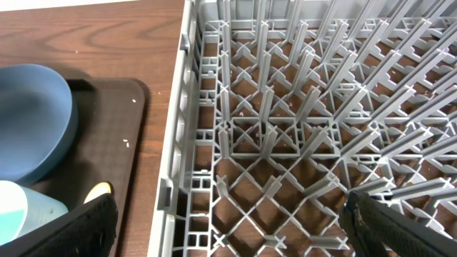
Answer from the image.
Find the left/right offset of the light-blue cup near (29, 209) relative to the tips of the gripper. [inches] left 7.7
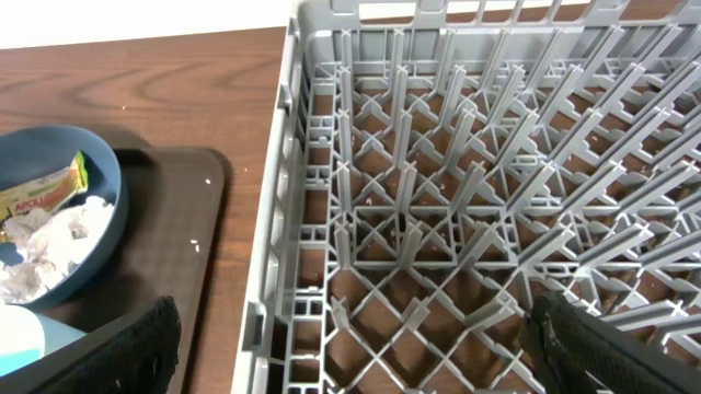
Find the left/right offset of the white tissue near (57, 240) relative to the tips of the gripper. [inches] left 10.6
